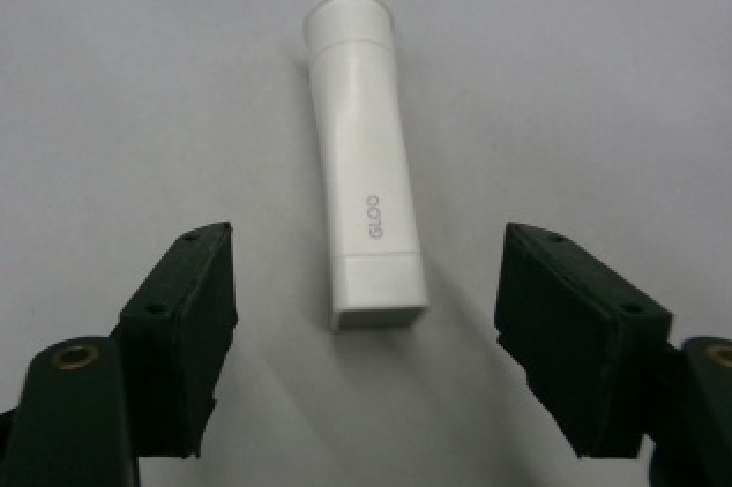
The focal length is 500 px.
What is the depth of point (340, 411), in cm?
11.1
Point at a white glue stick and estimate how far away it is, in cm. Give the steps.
Location: (366, 158)
Endpoints: (321, 162), (404, 154)
Size in the image = sqrt((404 - 321)^2 + (162 - 154)^2) = 83 px
True size: about 1.9 cm
Distance = focal length * true size / size in the image = 500 * 1.9 / 83 = 11.4 cm
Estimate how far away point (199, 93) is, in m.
0.153
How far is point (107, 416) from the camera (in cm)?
5.4
